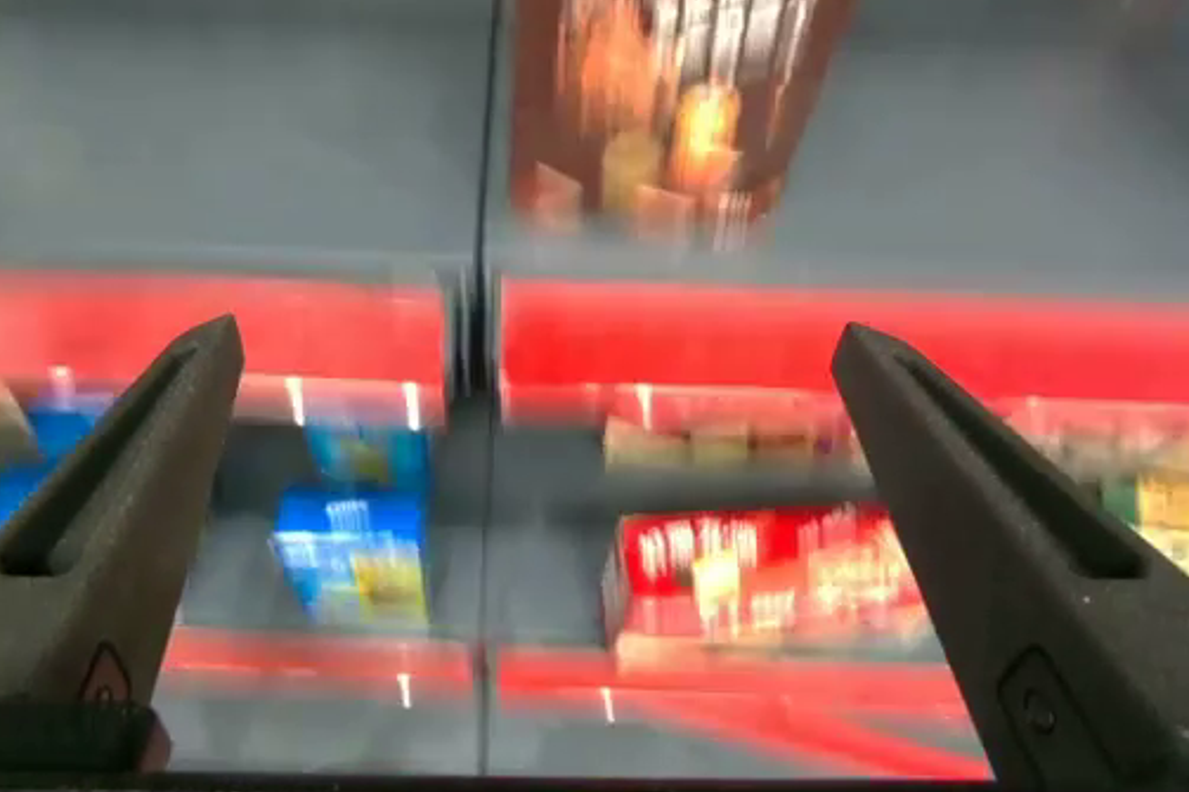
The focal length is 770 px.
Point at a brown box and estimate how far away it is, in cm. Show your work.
Pixel: (677, 34)
Opposite edges: (516, 93), (816, 93)
Span in the image = 816 - 516 = 300 px
Physical span ~ 8.8 cm
Depth = focal length * physical span / span in the image = 770 * 8.8 / 300 = 22.6 cm
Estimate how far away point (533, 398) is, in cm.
27.8
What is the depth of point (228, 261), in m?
0.258
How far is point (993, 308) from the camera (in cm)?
25.5
